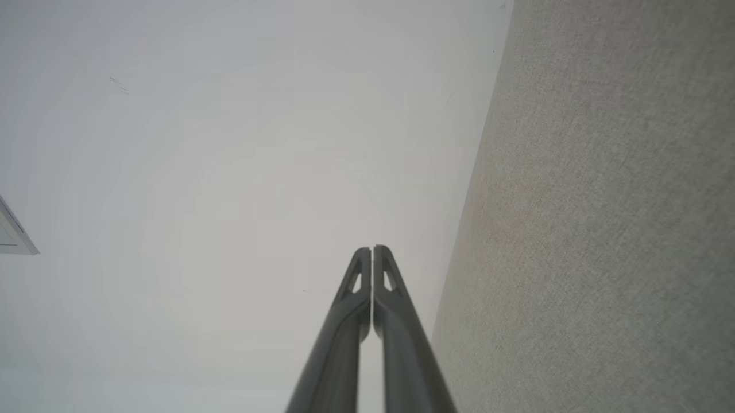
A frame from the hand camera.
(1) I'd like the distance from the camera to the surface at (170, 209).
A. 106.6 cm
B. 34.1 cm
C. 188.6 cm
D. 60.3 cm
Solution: D. 60.3 cm
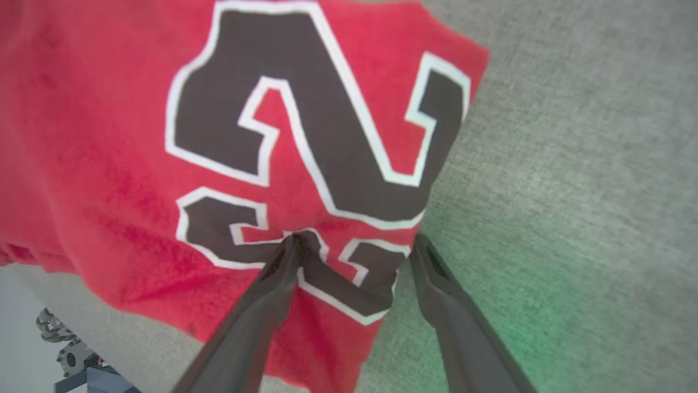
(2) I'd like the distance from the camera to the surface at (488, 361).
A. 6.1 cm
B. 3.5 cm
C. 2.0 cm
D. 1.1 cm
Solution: A. 6.1 cm
